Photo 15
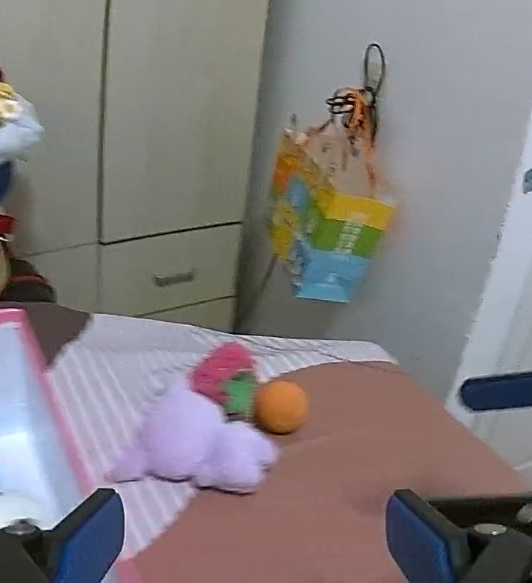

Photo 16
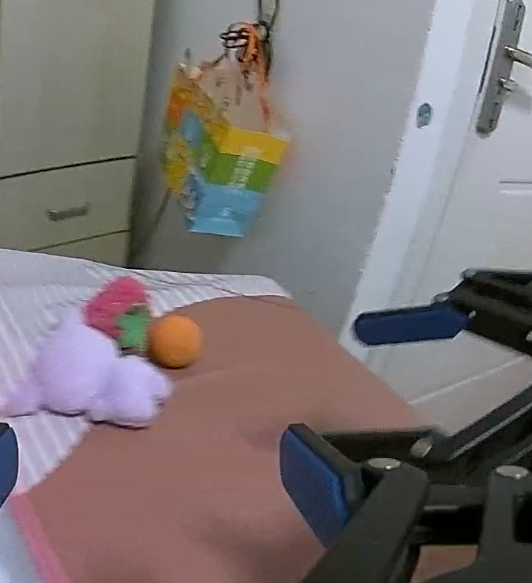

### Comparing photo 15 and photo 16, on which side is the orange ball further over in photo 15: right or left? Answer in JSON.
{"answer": "right"}

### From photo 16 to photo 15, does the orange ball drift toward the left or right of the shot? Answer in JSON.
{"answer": "right"}

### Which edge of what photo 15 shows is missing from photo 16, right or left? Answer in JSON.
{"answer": "left"}

